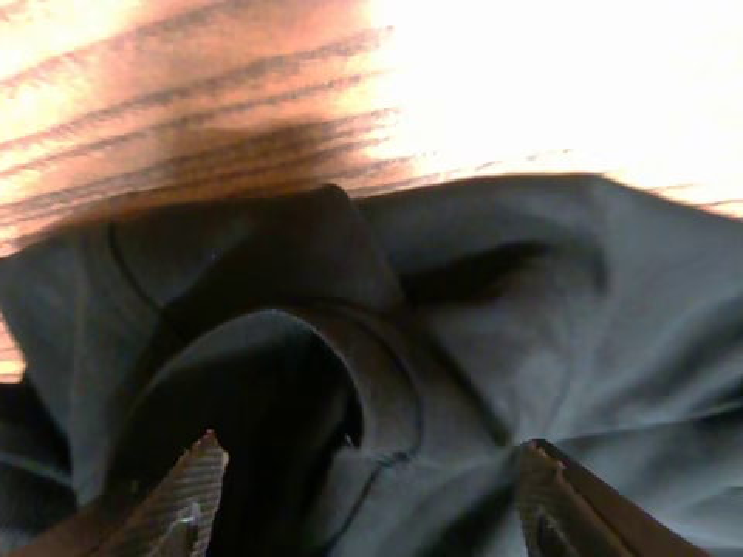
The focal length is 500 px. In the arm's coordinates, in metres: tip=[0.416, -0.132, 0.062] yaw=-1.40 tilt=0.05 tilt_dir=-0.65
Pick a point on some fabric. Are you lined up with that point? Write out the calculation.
Fabric: at (393, 333)
Going straight down, the gripper lands at: (365, 382)
Error right in the picture ≈ 0.008 m
Error up in the picture ≈ 0.004 m
Picture right, in the arm's axes = (cos(yaw), sin(yaw)) = (cos(-1.40), sin(-1.40)) = (0.170, -0.985)
Picture up, in the arm's axes = (-sin(yaw), cos(yaw)) = (0.985, 0.170)
Move = error right * picture right + error up * picture up = 0.008 * (0.170, -0.985) + 0.004 * (0.985, 0.170) = (0.005, -0.007) m
New position = tip + move = (0.416, -0.132) + (0.005, -0.007) = (0.421, -0.139) m
Distance to move = sqrt(0.005^2 + (-0.007)^2) = 0.009 m
Lined up (within 0.02 m)? 0.009 < 0.02, so yes
